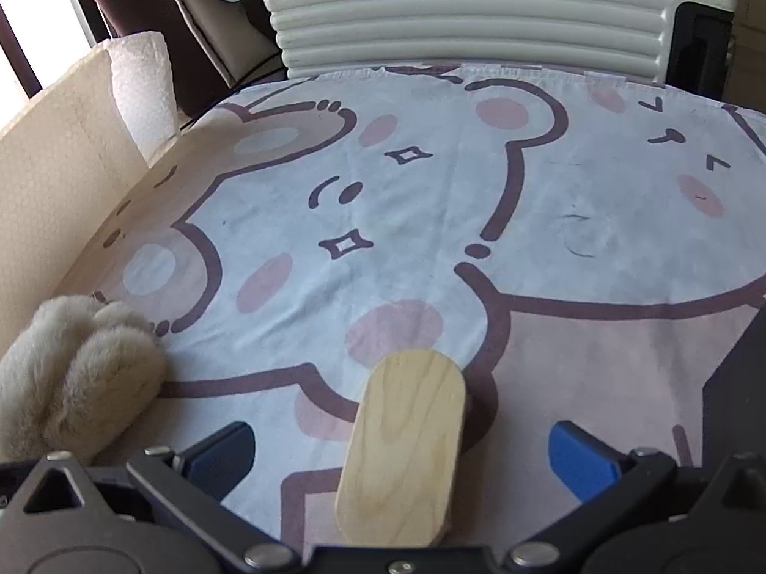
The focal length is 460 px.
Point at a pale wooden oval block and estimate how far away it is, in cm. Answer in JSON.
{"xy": [401, 461], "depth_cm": 17.5}
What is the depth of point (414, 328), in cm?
23.9
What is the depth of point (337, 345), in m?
0.240
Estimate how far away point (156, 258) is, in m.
0.321
